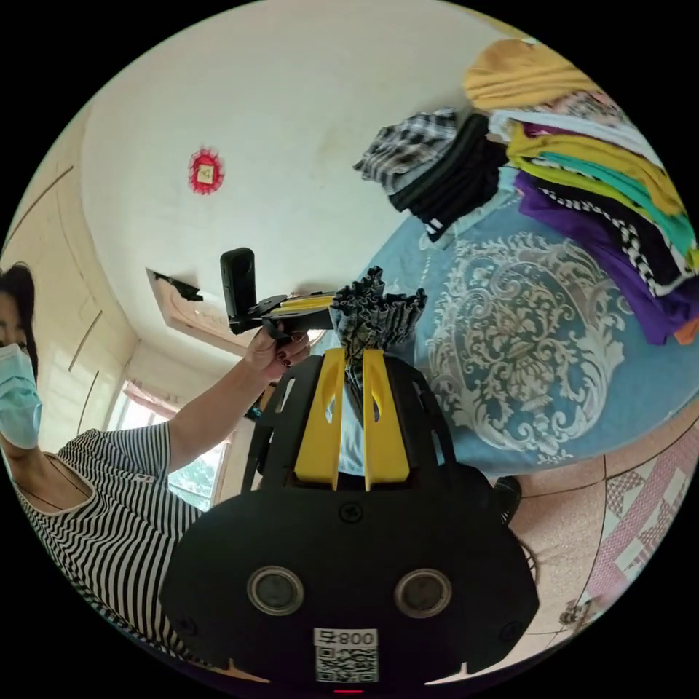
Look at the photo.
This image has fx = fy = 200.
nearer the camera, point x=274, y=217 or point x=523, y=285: point x=523, y=285
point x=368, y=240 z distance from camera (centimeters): 134.1
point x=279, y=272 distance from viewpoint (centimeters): 168.1
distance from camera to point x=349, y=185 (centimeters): 101.9
